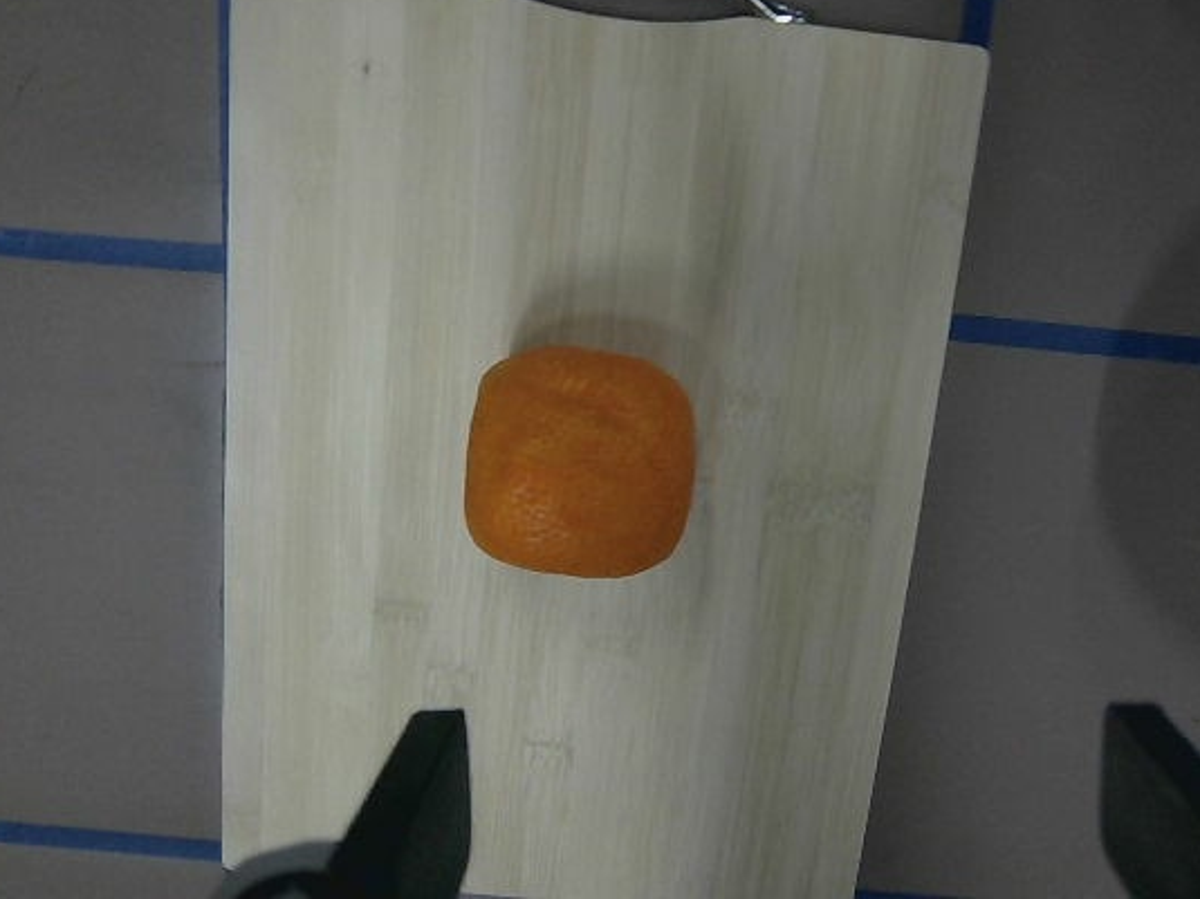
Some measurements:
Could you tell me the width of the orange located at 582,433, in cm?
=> About 6.5 centimeters.
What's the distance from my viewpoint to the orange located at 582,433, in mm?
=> About 297 millimeters.
